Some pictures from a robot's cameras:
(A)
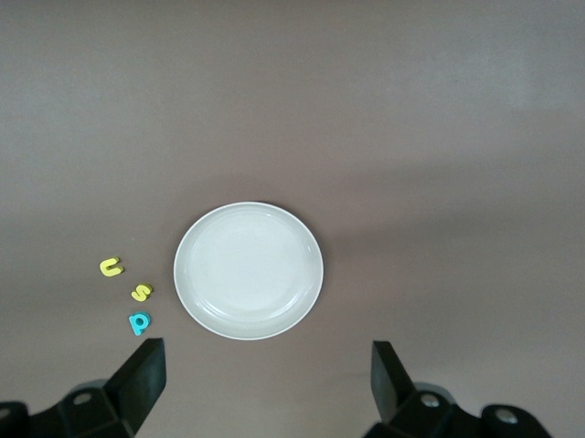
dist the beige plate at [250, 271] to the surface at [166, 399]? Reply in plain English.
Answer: They're about 245 mm apart.
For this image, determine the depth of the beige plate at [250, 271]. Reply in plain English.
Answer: About 493 mm from the camera.
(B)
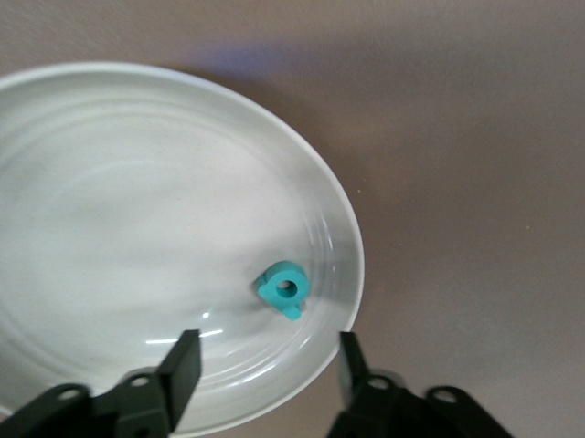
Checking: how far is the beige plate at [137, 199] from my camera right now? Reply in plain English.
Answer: I'd say 160 mm.
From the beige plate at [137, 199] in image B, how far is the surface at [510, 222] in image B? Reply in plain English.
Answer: About 197 mm.
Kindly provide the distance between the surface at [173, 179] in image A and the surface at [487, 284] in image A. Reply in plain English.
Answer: I get 478 mm.
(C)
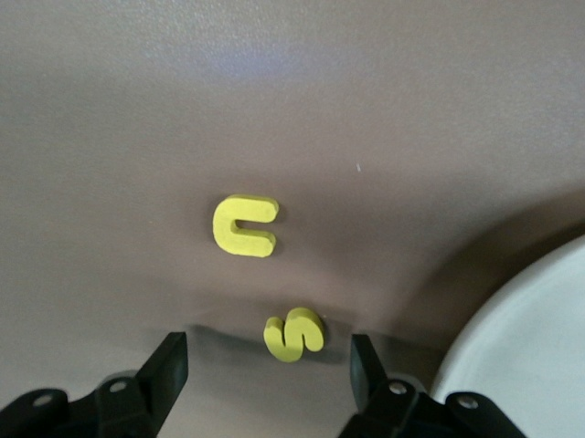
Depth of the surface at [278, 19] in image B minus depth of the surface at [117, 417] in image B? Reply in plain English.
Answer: Around 38 mm deeper.
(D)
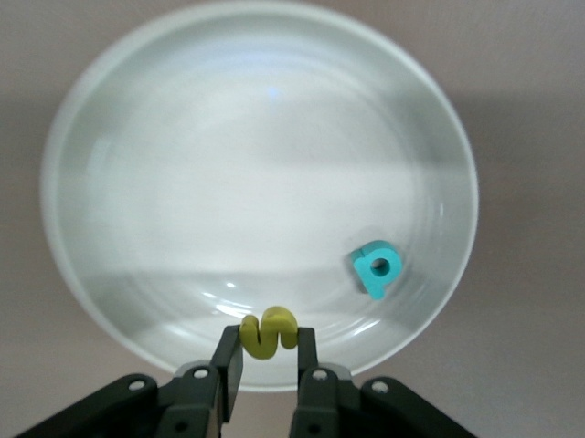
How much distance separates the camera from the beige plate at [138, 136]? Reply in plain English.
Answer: 163 mm from the camera.
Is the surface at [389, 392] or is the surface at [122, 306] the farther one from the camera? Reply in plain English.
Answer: The surface at [122, 306] is more distant.
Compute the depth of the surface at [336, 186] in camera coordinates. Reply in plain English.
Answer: Somewhere near 179 mm.
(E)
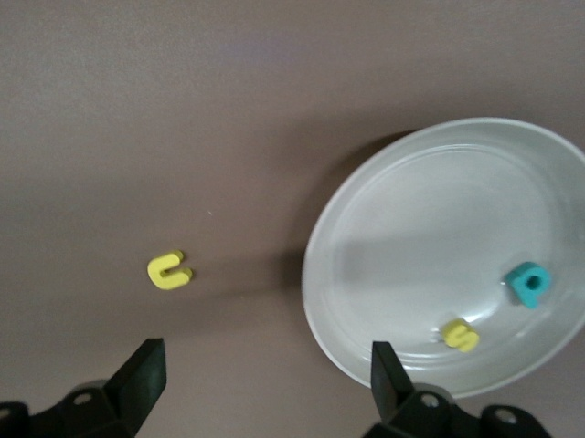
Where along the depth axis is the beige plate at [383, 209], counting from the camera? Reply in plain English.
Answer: Looks like 227 mm.
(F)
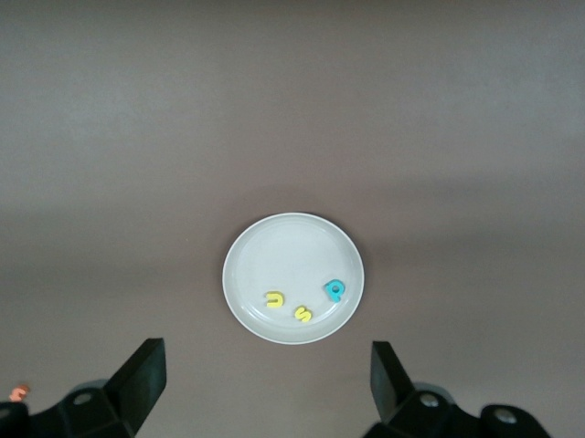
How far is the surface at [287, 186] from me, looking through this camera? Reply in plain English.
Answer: 486 mm from the camera.
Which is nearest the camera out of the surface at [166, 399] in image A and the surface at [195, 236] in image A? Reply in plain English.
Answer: The nearer one is the surface at [195, 236] in image A.
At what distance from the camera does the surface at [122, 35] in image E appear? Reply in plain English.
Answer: 191 mm or so.
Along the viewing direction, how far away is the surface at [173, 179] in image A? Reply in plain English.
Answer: 455 mm, roughly.
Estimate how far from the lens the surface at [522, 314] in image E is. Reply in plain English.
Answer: Somewhere near 255 mm.
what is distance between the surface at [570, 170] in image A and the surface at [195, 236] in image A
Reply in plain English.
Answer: Straight line: 533 mm.
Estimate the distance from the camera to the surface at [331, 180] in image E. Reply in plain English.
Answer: The surface at [331, 180] in image E sits about 223 mm away.
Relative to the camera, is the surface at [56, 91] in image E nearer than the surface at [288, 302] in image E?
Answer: Yes
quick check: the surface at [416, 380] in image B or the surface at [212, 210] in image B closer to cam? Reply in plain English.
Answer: The surface at [212, 210] in image B, it seems.
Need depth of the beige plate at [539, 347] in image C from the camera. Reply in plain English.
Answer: 147 mm from the camera.
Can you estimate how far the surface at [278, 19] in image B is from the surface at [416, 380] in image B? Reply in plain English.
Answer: ~239 mm
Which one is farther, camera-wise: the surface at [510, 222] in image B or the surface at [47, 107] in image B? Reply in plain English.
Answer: I think the surface at [510, 222] in image B.
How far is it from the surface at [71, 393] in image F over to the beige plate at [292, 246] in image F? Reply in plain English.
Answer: Approximately 403 mm.
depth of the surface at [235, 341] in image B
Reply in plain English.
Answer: The depth is 203 mm.
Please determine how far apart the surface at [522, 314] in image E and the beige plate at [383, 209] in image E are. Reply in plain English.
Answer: ~135 mm
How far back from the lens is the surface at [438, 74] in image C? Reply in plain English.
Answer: That's 124 mm.
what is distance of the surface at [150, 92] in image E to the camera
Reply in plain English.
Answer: Maybe 202 mm.
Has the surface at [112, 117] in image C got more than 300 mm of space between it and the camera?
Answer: No
